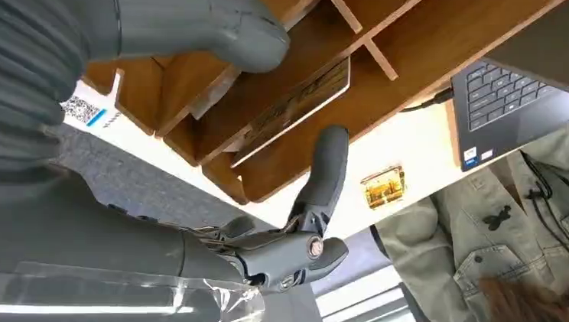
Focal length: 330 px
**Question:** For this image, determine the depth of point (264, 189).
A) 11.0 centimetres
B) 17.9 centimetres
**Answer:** B

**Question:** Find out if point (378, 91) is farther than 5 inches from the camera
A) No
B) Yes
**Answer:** B

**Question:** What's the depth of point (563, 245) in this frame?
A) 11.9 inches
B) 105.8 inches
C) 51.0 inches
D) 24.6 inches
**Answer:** D

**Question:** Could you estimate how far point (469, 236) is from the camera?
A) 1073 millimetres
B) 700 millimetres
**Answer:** B

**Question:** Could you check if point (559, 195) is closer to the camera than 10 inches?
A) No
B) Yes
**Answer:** A

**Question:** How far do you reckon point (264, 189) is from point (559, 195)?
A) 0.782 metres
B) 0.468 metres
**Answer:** A

